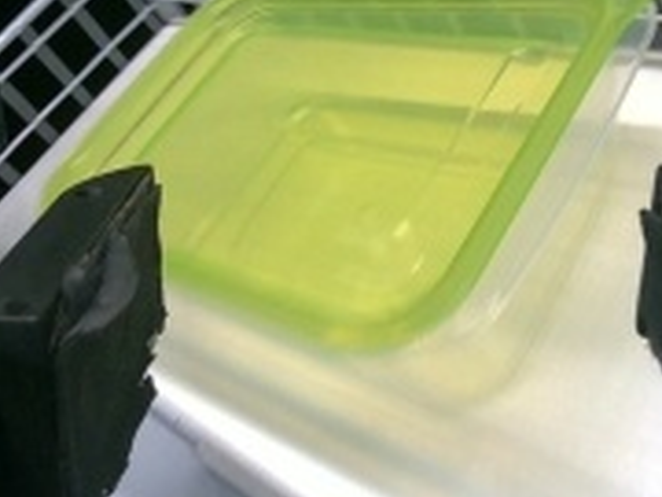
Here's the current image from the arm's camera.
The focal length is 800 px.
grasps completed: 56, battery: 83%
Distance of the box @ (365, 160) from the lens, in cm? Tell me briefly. That's 20.4 centimeters.
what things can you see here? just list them plastic container, green lid, white surface, wire rack, black gripper fingers
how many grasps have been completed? 56 grasps
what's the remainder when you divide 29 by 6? it's 5
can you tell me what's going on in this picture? a clear plastic container with a see-through green lid sits on a white surface between two black gripper fingers, with a white wire rack behind it.
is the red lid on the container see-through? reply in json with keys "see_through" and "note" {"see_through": true, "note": "the lid is green, not red"}
